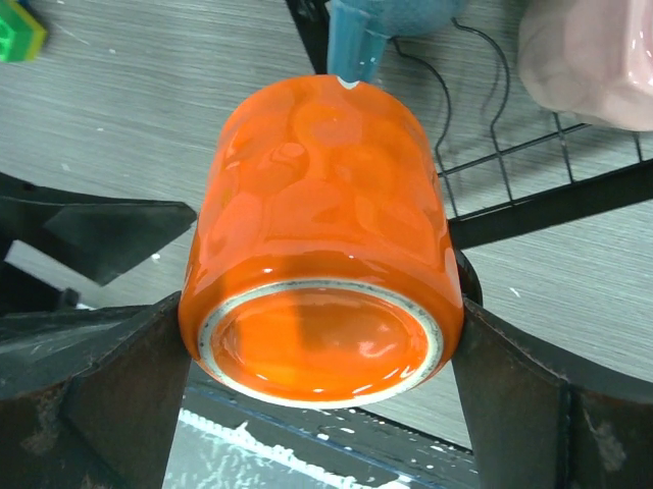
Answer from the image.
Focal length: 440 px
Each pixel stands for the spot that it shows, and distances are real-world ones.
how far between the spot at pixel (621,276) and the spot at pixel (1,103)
They're about 55.9 centimeters apart.

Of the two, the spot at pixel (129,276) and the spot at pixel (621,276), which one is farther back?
It would be the spot at pixel (129,276).

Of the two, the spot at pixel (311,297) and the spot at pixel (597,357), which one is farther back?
My answer is the spot at pixel (597,357).

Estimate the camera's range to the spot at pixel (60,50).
Estimated at 37.9 centimeters.

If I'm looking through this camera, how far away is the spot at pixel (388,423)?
Looks like 43.4 centimeters.

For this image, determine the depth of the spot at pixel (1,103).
Close to 42.9 centimeters.

